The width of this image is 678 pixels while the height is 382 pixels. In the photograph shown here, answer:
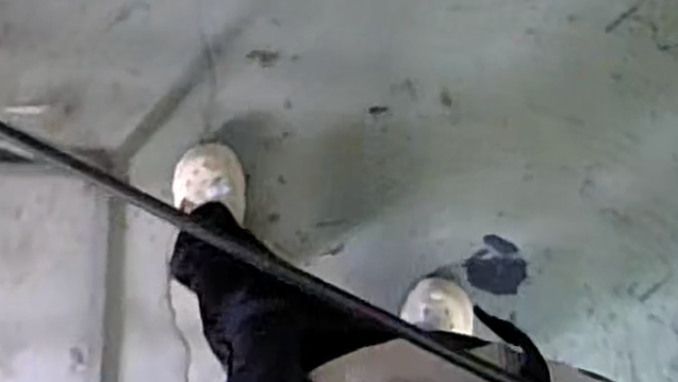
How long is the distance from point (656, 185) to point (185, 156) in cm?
76.0

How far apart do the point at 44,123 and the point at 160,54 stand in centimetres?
21.7

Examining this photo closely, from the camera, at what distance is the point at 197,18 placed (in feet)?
4.491

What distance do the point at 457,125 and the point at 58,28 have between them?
682 millimetres

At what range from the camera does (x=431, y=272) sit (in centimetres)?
130.7

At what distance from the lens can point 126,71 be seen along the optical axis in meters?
1.388

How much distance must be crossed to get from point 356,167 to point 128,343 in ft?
1.502

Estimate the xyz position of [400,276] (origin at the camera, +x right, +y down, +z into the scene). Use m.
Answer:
(0.100, 0.135, 1.313)

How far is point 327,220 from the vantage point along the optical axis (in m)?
1.338

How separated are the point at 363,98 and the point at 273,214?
0.239 m

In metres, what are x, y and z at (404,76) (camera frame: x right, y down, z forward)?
(0.109, -0.189, 1.338)

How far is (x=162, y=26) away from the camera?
1380mm

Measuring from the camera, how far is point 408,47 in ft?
4.381

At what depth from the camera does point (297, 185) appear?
134.0cm

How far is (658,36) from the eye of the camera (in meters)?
1.308

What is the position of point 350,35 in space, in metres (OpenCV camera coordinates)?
(0.020, -0.257, 1.345)

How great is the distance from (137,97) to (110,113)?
0.052 m

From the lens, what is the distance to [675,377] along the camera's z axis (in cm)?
129.0
